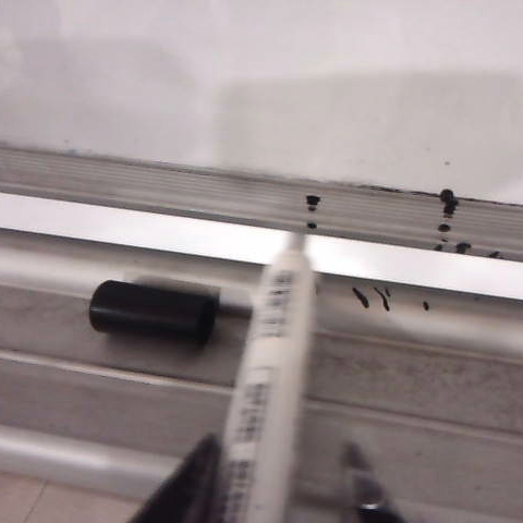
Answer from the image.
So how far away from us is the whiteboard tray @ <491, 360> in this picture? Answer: approx. 6 inches
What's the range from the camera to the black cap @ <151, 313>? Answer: approx. 6 inches
